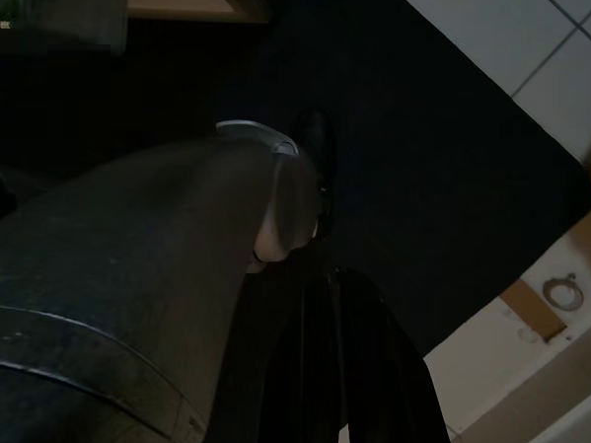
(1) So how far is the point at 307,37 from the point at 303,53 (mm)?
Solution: Straight line: 23 mm.
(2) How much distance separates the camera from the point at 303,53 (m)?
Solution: That's 0.60 m.
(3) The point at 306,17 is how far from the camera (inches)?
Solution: Somewhere near 23 in.
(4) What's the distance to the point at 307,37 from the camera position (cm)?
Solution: Somewhere near 59 cm.
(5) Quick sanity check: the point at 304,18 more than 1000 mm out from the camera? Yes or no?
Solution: No.
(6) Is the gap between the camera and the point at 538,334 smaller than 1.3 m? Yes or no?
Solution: Yes.
